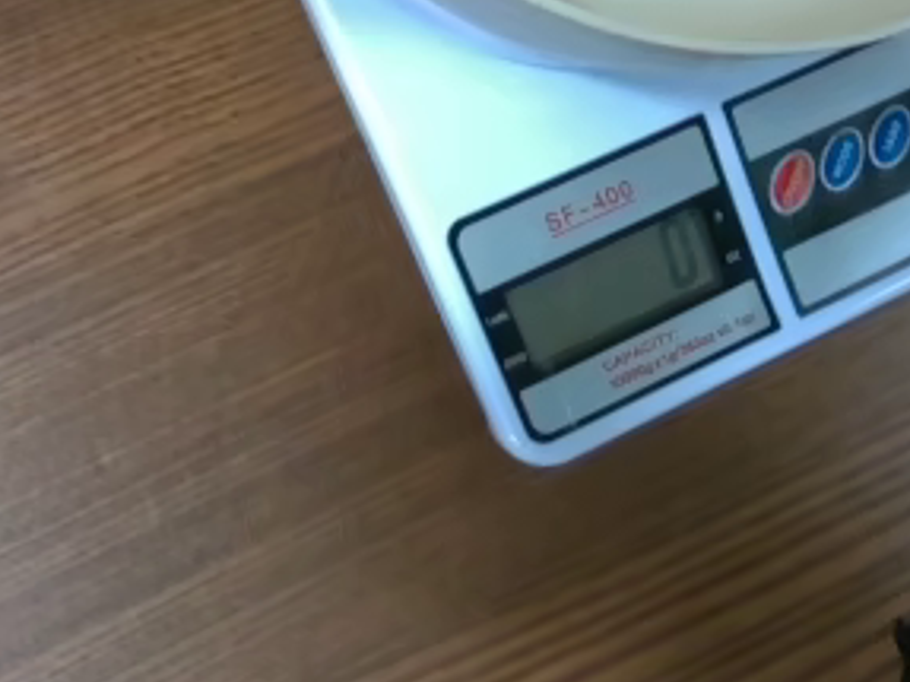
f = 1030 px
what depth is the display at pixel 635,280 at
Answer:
0.241 m
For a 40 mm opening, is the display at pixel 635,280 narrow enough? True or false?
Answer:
True
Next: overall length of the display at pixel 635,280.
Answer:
0.050 m
